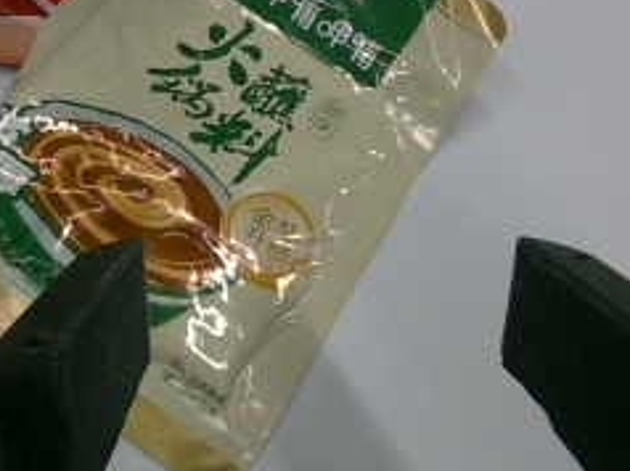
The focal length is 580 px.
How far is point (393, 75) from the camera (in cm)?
19.6
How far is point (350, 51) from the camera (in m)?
0.195
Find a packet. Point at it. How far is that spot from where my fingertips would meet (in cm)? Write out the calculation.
Where the fingertips would meet: at (324, 271), depth ≈ 11.2 cm
Packet: at (255, 64), depth ≈ 18.7 cm
Forward = object depth - fingertip depth = 18.7 - 11.2 = 7.5 cm
Right of the fingertips ≈ -1.7 cm
Down from the fingertips ≈ -6.3 cm
Straight-line distance = sqrt(forward^2 + right^2 + down^2) = sqrt(7.5^2 + (-1.7)^2 + (-6.3)^2) = 9.9 cm
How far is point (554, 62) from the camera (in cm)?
23.4
